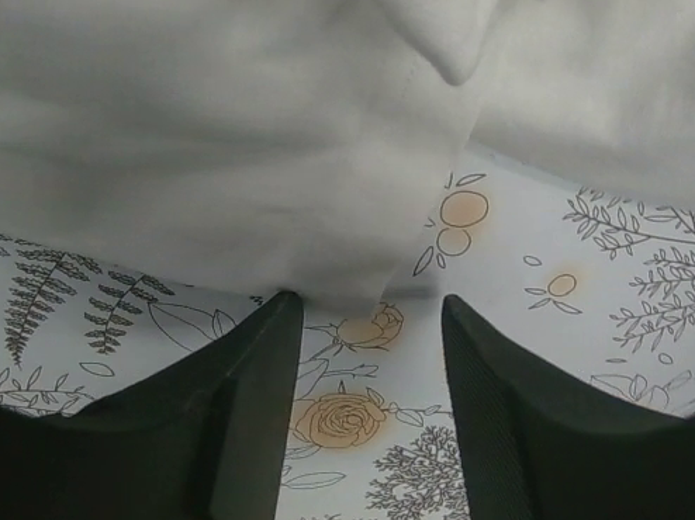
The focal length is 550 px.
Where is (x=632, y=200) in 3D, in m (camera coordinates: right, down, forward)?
(0.078, -0.016, 0.147)

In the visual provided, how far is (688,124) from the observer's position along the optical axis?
0.10m

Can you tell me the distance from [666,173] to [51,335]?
158 mm

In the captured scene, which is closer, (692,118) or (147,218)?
(692,118)

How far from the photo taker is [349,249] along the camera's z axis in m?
0.14

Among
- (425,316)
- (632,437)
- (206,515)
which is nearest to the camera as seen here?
(632,437)

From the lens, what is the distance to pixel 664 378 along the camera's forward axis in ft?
0.62

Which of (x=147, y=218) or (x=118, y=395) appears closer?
(x=118, y=395)

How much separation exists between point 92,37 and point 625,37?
0.10 metres

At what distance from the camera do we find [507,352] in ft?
0.33

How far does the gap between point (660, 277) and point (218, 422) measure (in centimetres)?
14.2

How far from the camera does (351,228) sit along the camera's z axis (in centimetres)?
14.2

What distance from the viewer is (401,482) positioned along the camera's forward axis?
0.664 ft

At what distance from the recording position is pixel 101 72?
0.11m

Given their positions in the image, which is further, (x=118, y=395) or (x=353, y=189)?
(x=353, y=189)

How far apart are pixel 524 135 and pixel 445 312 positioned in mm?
48

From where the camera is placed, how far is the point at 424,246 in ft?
0.48

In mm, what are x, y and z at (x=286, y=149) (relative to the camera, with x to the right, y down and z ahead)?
(-14, -26, 128)

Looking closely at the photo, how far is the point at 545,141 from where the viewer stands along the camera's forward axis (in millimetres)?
122

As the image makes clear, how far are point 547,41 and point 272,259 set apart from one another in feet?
0.27

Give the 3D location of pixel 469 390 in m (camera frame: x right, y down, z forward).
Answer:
(0.024, 0.025, 0.107)

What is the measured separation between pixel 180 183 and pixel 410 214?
0.06 meters

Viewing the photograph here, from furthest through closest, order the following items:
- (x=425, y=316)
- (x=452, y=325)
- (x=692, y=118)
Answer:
(x=425, y=316), (x=452, y=325), (x=692, y=118)
